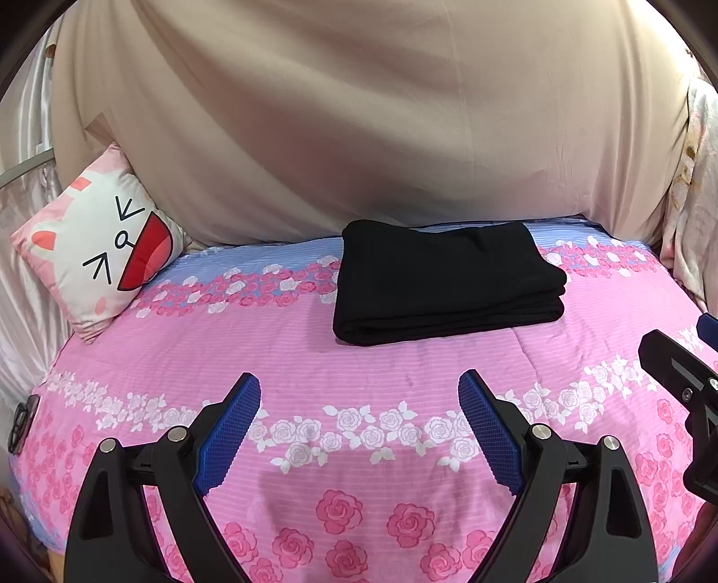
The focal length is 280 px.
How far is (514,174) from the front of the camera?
0.383 meters

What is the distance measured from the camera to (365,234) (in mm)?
403

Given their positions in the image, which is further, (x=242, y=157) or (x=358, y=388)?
(x=242, y=157)

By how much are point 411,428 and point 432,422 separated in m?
0.020

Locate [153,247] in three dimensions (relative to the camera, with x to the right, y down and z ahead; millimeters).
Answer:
(-463, -120, 490)

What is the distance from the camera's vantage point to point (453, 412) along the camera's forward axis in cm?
23.7

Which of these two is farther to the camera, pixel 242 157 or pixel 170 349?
pixel 242 157

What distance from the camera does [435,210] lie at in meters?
0.469

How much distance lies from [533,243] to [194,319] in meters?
0.547

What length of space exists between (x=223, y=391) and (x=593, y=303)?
529 millimetres

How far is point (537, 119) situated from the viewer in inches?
11.96

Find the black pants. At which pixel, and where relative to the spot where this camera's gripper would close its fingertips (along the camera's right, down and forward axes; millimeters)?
[444, 283], offset (102, -57, 191)

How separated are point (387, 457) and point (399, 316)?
0.149m

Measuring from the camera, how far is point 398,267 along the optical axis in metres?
0.348

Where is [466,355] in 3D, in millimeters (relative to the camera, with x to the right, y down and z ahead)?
(118, 60, 290)

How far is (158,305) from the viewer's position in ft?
1.474

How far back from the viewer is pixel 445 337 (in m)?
0.317

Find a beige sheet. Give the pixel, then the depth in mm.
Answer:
(359, 126), 341 mm

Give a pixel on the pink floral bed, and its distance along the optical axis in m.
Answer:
(359, 368), 0.296 m

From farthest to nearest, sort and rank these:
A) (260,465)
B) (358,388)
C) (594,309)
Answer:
(594,309) > (358,388) > (260,465)

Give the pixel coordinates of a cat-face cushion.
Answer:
(99,242)
